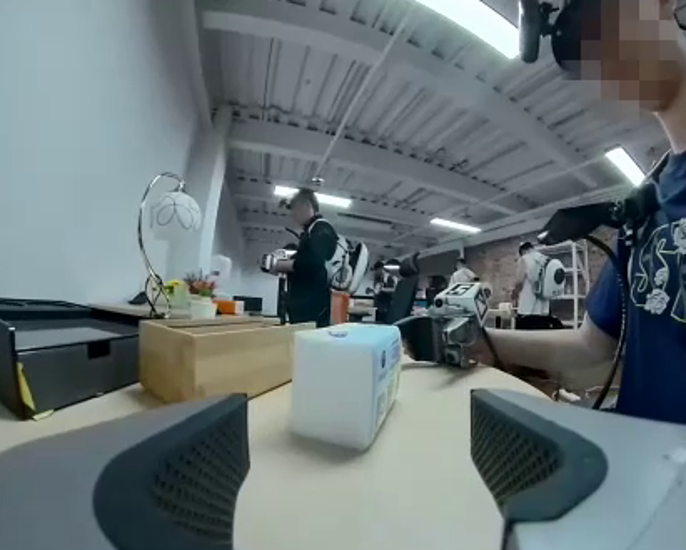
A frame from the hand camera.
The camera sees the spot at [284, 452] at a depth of 0.17 m.
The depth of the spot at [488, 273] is 4.44 m.
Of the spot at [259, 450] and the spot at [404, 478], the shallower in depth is the spot at [404, 478].
